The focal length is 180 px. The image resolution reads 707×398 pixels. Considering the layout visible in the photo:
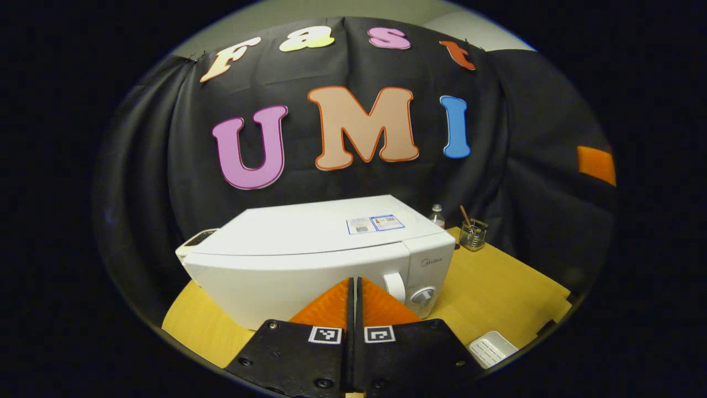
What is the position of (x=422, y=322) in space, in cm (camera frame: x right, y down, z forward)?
(3.5, 6.9, 6.6)

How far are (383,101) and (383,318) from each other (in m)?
0.602

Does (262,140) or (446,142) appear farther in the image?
(446,142)

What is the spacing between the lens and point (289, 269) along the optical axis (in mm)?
161

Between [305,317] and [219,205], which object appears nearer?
[305,317]

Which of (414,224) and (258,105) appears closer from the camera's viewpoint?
(414,224)

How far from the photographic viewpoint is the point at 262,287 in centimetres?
16.4

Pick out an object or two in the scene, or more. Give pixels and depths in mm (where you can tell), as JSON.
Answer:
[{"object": "white microwave", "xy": [309, 259], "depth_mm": 175}, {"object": "white ridged tray", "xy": [492, 349]}, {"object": "wooden table", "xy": [496, 287]}]

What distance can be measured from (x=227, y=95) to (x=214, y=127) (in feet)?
0.479

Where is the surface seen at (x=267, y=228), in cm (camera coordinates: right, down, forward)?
(-14.2, 4.6, 26.2)

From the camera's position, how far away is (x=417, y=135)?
1.737ft

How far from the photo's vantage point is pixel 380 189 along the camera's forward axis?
0.573 metres

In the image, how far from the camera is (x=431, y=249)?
0.602ft

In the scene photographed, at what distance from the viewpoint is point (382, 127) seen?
19.81 inches

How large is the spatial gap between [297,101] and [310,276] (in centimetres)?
54.8

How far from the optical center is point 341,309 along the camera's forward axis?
90mm

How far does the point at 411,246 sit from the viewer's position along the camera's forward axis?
187 mm

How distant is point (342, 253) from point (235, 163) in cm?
53.5
